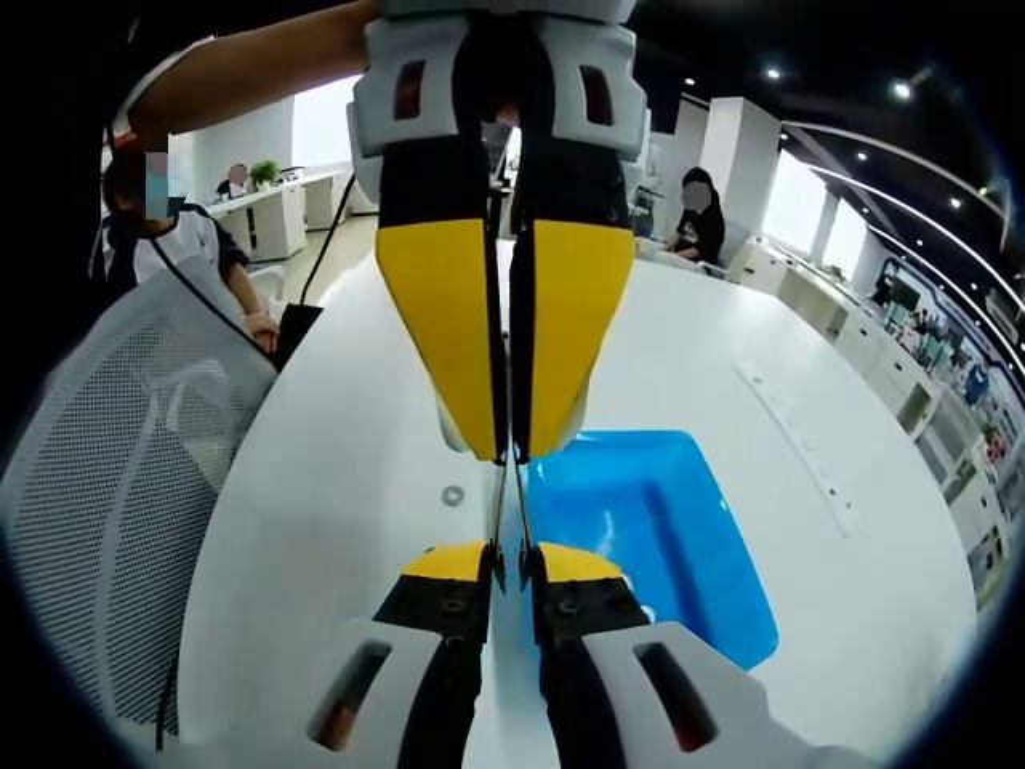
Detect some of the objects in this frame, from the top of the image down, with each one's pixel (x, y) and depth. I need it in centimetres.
gray mesh chair: [737, 234]; 172.0 cm
metal nut: [452, 495]; 22.0 cm
blue plastic tray: [651, 503]; 22.8 cm

